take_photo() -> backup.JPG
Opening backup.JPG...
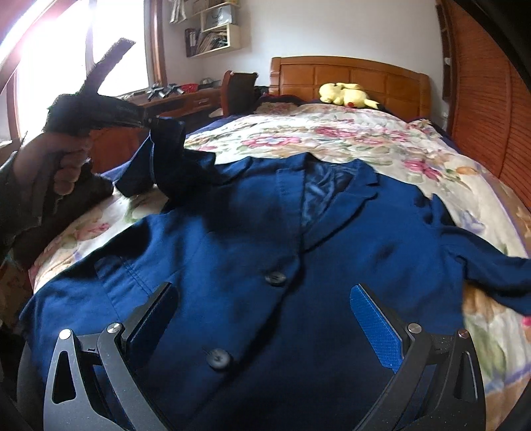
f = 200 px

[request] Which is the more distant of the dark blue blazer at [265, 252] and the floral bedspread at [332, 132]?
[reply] floral bedspread
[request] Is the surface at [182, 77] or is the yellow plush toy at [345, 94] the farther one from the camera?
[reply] surface at [182, 77]
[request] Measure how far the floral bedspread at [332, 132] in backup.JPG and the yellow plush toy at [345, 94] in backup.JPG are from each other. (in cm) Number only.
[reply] 71.7
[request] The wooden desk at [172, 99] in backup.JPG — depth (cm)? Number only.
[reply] 115.7
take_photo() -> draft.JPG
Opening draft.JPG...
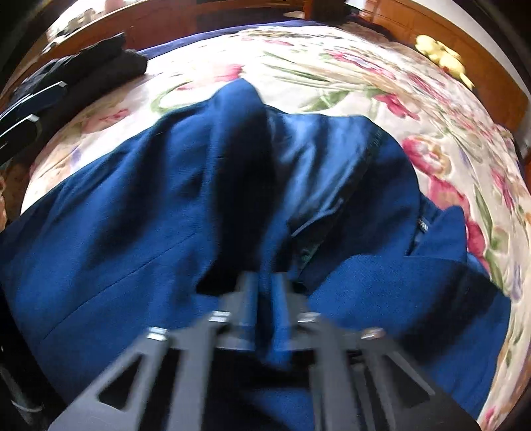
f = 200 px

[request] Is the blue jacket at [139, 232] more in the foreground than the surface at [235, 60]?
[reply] yep
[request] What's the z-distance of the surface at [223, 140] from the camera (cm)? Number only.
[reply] 14.3
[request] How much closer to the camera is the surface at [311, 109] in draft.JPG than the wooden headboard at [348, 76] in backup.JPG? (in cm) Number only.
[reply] 87.7
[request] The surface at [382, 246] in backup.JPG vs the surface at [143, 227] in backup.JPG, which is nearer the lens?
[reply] surface at [382, 246] in backup.JPG
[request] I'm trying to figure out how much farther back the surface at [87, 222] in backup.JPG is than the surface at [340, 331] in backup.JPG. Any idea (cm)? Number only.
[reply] 18.7
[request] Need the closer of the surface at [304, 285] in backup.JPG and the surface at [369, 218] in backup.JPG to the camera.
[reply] surface at [304, 285] in backup.JPG
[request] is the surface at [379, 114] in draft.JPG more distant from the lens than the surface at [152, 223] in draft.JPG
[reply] yep
